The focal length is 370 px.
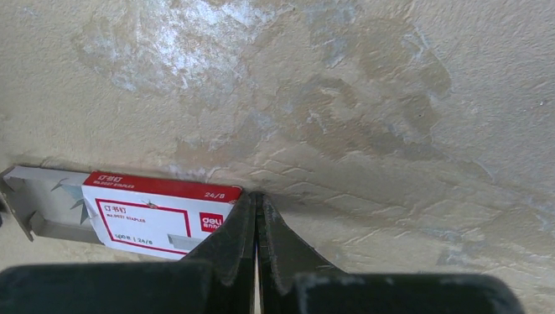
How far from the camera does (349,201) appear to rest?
0.469ft

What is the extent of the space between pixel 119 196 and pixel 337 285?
5.40 inches

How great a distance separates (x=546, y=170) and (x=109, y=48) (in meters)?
0.152

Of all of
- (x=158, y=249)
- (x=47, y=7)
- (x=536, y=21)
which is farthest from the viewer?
(x=158, y=249)

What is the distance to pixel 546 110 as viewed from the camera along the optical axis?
0.111m

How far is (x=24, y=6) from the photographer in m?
0.121

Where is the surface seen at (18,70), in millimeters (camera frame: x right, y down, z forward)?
(-102, -34, 137)

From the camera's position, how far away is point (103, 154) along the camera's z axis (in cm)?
15.3

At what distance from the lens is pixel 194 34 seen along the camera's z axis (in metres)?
0.117

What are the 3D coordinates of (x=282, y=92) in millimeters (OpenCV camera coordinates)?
(1, -21, 123)

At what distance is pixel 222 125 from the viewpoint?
0.440 ft

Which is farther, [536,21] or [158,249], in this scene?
[158,249]

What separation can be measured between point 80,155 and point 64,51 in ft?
0.156

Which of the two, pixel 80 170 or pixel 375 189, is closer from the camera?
pixel 375 189

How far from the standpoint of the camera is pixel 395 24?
4.14 inches

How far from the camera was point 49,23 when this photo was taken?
0.405 ft

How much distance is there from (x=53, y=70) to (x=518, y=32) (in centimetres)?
15.5

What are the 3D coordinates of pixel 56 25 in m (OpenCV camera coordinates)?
(-0.078, -0.046, 0.124)

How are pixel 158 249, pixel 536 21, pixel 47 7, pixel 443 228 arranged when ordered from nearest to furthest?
pixel 536 21 → pixel 47 7 → pixel 443 228 → pixel 158 249

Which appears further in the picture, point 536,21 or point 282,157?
point 282,157

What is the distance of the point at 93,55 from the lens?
12.7 centimetres

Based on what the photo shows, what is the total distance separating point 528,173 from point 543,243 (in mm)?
33

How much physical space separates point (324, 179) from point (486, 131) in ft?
0.182
